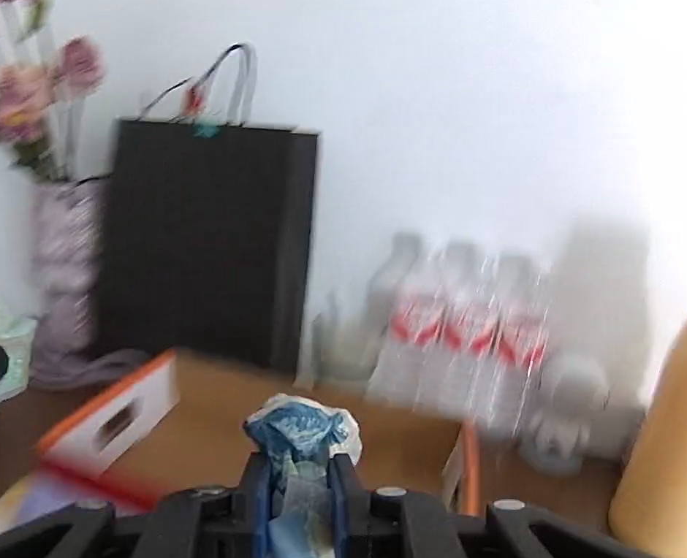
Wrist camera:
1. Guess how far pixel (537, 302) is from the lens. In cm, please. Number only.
58.7
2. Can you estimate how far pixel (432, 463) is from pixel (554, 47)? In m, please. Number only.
0.480
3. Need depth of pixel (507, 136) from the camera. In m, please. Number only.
0.591
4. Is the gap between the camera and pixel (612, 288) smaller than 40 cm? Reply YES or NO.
NO
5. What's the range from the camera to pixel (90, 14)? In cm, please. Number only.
69.7
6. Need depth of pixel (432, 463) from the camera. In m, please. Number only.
0.515
